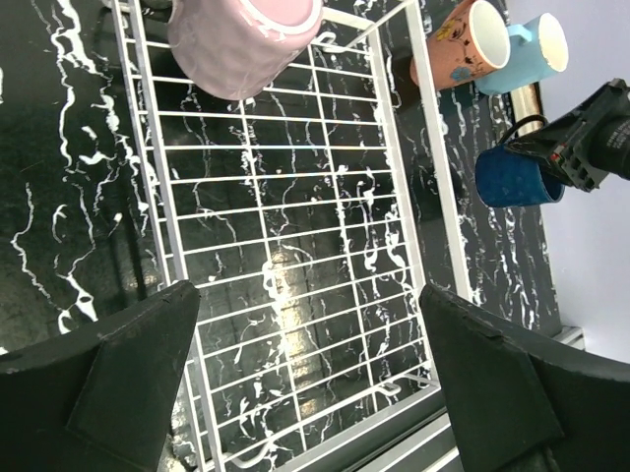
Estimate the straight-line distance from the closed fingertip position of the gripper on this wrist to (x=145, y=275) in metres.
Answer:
0.207

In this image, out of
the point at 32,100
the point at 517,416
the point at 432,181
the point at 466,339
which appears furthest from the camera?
the point at 432,181

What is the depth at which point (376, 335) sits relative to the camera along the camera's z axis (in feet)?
1.445

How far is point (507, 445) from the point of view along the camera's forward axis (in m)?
0.085

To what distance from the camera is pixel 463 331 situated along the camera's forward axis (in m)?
0.110

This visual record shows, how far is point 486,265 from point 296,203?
1.129 feet

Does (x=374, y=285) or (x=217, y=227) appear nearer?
(x=217, y=227)

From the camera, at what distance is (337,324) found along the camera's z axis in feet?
1.346

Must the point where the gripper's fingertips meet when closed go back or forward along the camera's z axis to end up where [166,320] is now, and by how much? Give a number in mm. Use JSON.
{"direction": "back", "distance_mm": 34}

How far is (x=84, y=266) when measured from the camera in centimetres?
28.2

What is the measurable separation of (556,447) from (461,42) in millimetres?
473

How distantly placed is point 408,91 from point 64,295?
0.455 m

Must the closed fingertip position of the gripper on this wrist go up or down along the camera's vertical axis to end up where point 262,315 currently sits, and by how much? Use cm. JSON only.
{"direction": "down", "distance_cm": 5.2}

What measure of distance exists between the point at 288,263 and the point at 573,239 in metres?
0.635

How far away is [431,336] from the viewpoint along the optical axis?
0.139 meters

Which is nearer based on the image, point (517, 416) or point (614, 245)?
point (517, 416)

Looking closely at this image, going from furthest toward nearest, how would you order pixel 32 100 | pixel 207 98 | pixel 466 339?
pixel 207 98, pixel 32 100, pixel 466 339

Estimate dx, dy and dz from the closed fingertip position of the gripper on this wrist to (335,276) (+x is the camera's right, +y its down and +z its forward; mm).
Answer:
(22, 21, 265)

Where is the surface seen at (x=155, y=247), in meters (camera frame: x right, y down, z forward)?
(-0.127, 0.006, 0.301)

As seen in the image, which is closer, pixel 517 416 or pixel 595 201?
pixel 517 416

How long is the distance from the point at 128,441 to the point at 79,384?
0.029 metres

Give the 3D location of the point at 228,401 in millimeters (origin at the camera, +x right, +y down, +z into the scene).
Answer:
(-77, 142, 334)

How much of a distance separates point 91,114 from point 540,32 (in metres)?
0.554

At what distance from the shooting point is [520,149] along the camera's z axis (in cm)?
45.7

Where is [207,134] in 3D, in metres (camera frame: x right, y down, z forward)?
(-0.099, -0.095, 0.346)

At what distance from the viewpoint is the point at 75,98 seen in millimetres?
288

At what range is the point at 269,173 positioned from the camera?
14.92 inches
